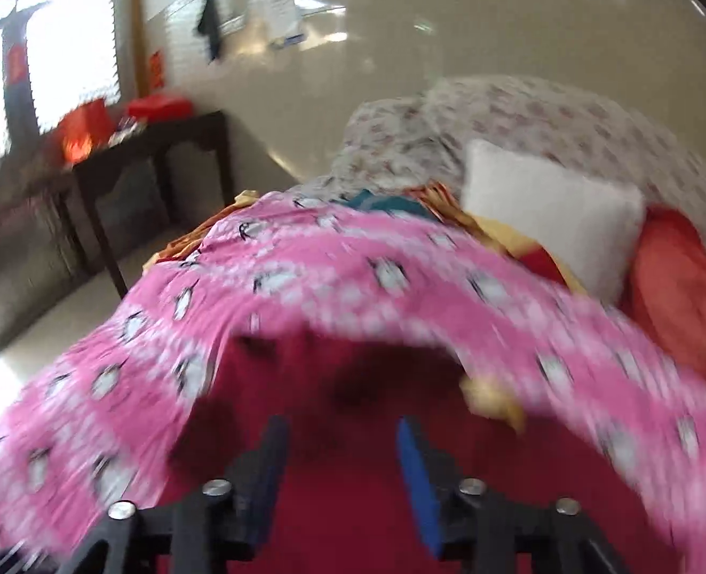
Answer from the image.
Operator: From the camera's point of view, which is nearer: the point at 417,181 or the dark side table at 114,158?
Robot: The point at 417,181.
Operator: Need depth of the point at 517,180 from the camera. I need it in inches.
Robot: Around 24.3 inches.
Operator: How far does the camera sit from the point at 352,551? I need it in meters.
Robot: Around 0.152 meters.
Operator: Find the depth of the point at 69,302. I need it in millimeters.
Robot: Around 1571 millimeters.
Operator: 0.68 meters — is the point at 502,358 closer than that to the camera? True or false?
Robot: True.
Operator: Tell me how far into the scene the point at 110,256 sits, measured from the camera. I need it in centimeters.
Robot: Around 122.0 centimeters.
